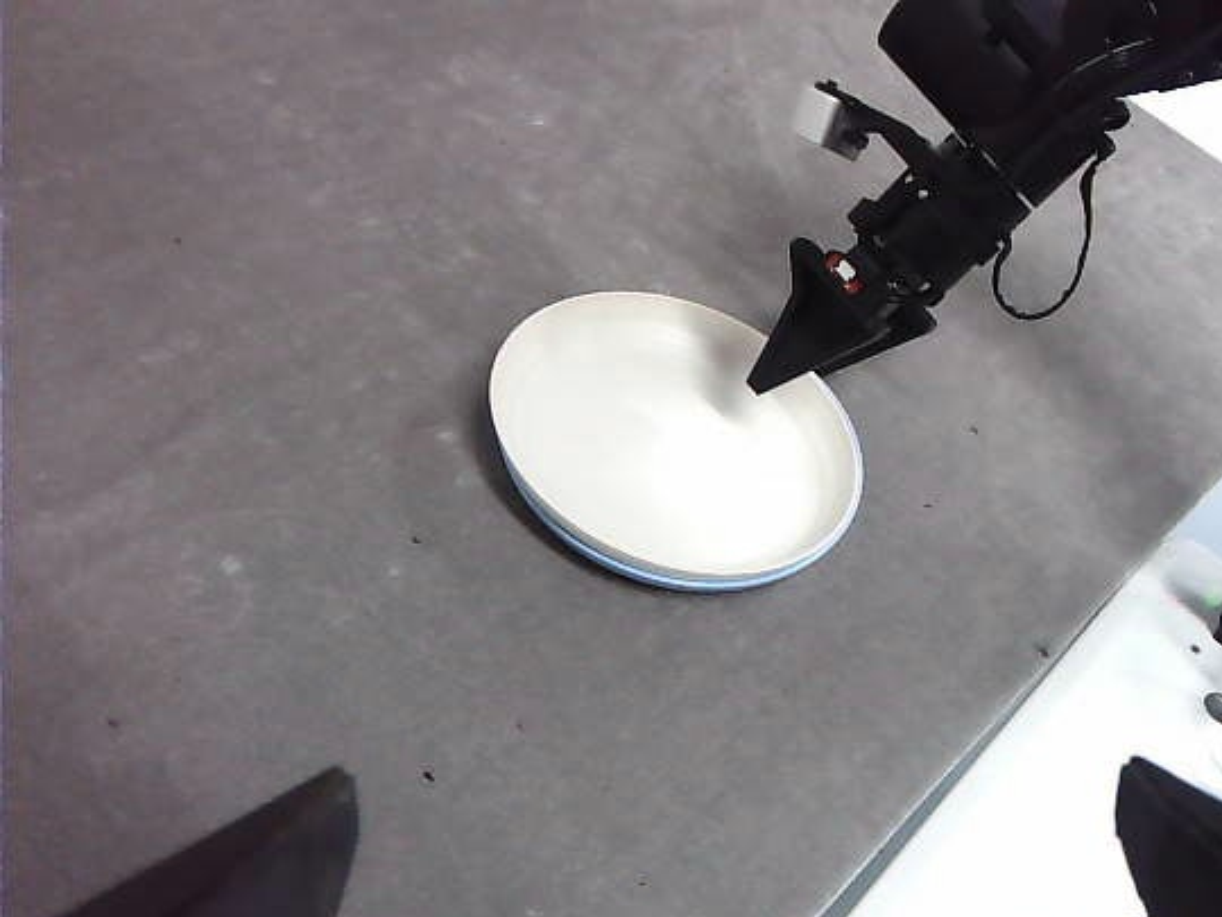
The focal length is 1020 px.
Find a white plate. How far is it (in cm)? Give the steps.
Position in the image: (637, 435)
Edge pixels: (503, 348), (839, 535)
Size in pixels = sqrt((839 - 503)^2 + (535 - 348)^2) = 385 px
Physical size ≈ 20.3 cm
Distance = focal length * physical size / size in pixels = 1020 * 20.3 / 385 = 53.8 cm
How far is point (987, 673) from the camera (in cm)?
53.7
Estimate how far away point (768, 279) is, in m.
0.693
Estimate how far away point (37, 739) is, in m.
0.400
